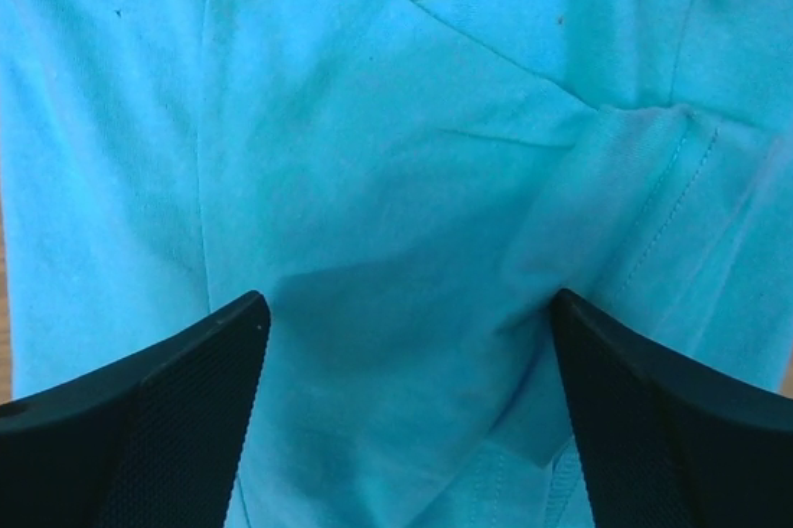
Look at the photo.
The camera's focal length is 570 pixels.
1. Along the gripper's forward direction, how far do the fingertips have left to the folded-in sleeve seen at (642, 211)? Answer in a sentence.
Moving straight along its axis, the tool tip reaches the level of the folded-in sleeve seen at (642, 211) after 1.0 centimetres.
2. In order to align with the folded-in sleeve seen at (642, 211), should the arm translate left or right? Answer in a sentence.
Horizontally, the folded-in sleeve seen at (642, 211) is offset from the gripper to the right.
